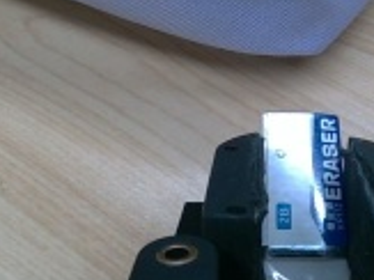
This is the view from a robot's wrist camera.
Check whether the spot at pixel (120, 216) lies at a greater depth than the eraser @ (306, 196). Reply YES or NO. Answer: YES
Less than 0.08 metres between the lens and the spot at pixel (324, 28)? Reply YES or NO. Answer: NO
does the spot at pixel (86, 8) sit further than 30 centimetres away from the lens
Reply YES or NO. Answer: NO
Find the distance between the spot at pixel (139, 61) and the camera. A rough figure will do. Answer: Approx. 15 centimetres
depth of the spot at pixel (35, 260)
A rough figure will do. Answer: Approx. 12 centimetres
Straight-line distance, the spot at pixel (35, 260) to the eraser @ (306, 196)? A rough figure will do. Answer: Approx. 6 centimetres
